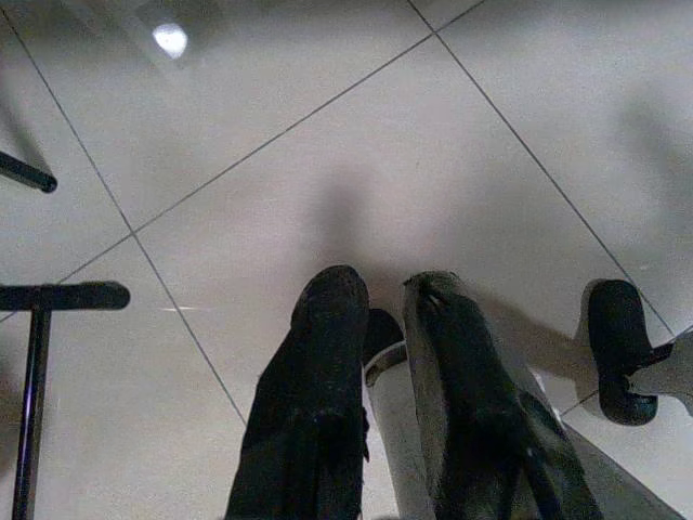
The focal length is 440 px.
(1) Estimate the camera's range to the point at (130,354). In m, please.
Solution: 0.632 metres
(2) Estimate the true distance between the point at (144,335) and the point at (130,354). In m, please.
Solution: 0.034 metres
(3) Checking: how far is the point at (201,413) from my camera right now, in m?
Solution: 0.605 metres
